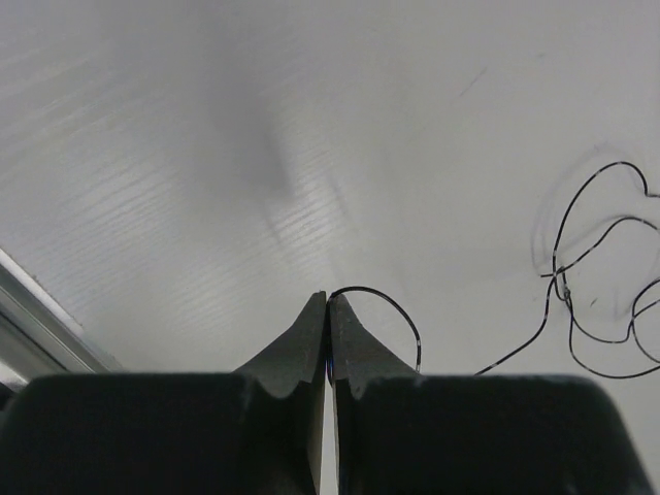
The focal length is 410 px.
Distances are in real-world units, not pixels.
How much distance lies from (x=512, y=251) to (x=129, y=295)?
21.4cm

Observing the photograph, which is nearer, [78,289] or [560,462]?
[560,462]

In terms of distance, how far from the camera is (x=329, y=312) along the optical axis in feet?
0.384

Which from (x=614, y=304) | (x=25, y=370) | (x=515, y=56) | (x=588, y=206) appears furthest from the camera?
(x=614, y=304)

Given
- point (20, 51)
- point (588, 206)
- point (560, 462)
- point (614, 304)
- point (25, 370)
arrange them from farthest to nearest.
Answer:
point (614, 304) → point (588, 206) → point (25, 370) → point (20, 51) → point (560, 462)

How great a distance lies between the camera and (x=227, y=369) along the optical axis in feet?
0.774

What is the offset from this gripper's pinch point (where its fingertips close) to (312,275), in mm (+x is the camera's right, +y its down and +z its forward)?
(-1, -8, 66)

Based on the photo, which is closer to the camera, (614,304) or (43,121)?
(43,121)

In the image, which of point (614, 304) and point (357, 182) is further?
point (614, 304)

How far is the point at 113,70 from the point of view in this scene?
6.16 inches

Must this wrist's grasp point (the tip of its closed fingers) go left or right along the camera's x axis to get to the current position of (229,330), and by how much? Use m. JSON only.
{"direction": "left", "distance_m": 0.047}

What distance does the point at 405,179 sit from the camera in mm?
200

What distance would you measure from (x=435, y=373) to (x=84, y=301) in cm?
21.5

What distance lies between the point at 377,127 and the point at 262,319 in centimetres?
11.7

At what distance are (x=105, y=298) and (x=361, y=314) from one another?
13.5 centimetres

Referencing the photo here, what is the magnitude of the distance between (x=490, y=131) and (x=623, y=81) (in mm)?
78

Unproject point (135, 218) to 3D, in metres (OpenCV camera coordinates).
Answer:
(-0.084, -0.019, 0.185)

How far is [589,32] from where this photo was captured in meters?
0.185

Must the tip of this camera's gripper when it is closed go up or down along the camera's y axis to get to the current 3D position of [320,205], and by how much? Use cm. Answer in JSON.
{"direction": "up", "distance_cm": 4.3}

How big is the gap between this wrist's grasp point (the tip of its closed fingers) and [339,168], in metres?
0.073

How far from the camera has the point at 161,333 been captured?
21.6cm

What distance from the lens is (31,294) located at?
0.196m

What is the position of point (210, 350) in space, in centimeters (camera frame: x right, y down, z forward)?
(-6.0, 5.1, 22.7)

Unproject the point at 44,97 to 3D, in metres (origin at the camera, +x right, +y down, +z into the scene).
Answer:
(-0.106, -0.063, 0.157)

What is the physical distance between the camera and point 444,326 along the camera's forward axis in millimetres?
252

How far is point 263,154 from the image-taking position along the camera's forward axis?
18.0 cm

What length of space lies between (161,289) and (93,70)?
0.333 ft
